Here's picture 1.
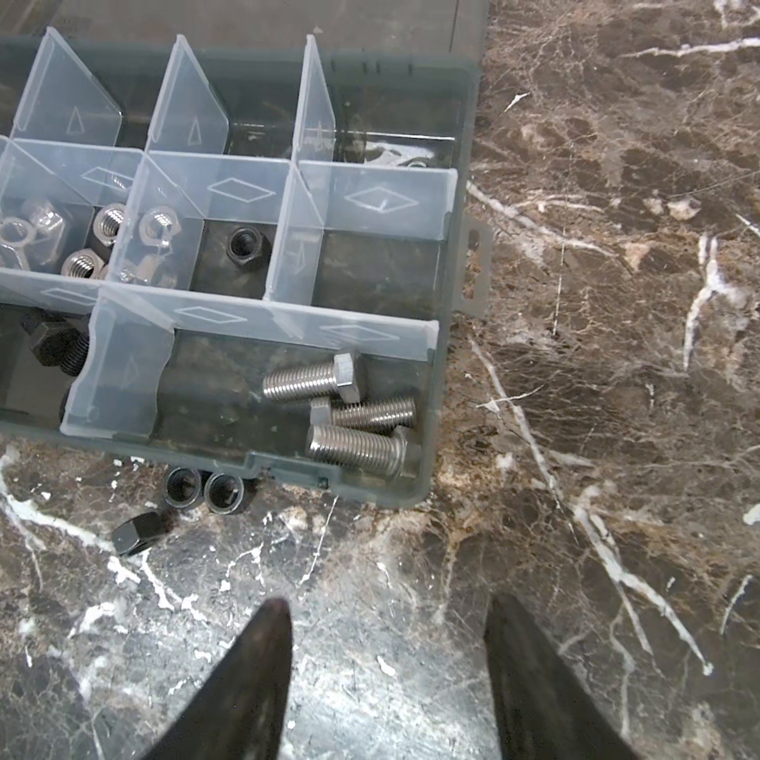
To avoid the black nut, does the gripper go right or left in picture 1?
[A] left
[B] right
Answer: B
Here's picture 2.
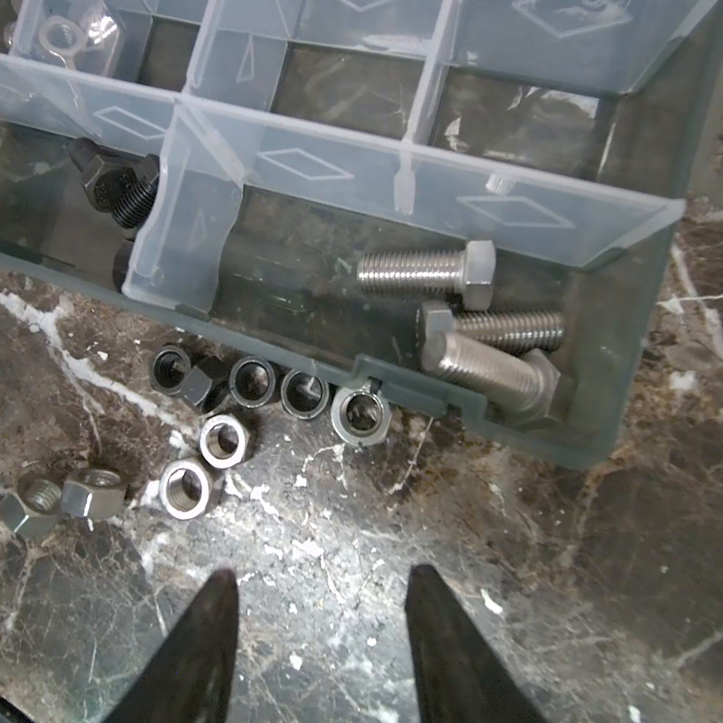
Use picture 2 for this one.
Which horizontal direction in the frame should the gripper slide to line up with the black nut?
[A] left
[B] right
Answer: A
